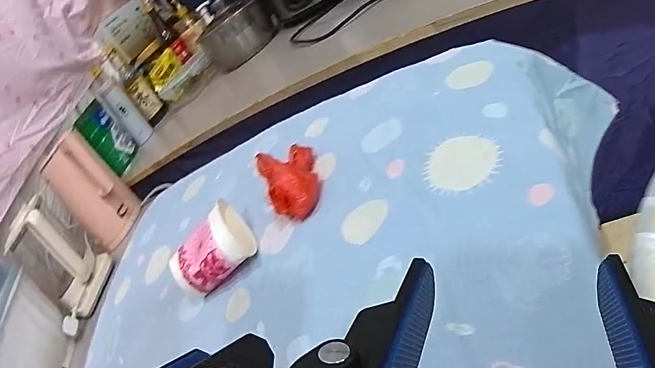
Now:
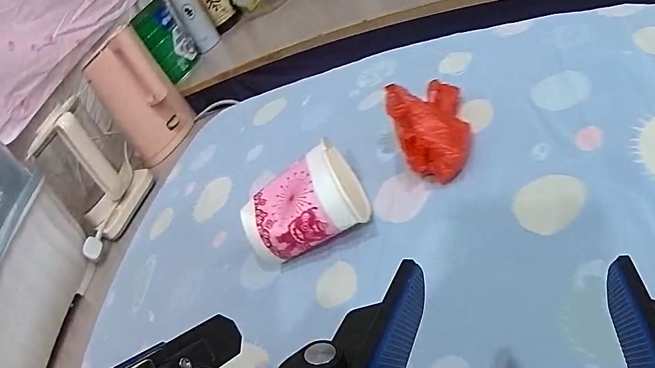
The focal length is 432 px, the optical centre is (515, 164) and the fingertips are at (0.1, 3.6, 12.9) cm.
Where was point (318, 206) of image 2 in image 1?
[216, 247]
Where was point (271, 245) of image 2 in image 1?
[192, 283]
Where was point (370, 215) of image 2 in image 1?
[256, 251]
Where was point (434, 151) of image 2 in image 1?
[290, 197]
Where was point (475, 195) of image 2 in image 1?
[321, 225]
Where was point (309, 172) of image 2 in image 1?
[209, 225]
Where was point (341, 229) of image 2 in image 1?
[236, 263]
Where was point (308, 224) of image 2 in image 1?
[212, 261]
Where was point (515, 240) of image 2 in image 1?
[343, 251]
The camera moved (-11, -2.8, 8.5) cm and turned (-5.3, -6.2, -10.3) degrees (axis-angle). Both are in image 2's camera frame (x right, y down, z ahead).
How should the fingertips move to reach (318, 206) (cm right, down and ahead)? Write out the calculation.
Match in image 1: (216, 247)
Lens distortion: too large to triangulate
Depth ≈ 25.6 cm
Right of the camera ≈ -12.7 cm
Down from the camera ≈ 2.7 cm
Offset = (right, down, depth) - fingertips = (-12.7, 2.7, 25.6) - (0.1, 3.6, 12.9) = (-12.8, -0.9, 12.7) cm
Would closing now pinch that exact spot? no
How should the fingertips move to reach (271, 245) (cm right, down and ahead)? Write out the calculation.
Match in image 1: (192, 283)
Lens distortion: too large to triangulate
Depth ≈ 25.4 cm
Right of the camera ≈ -16.5 cm
Down from the camera ≈ 5.5 cm
Offset = (right, down, depth) - fingertips = (-16.5, 5.5, 25.4) - (0.1, 3.6, 12.9) = (-16.6, 1.9, 12.5) cm
Would closing now pinch that exact spot? no
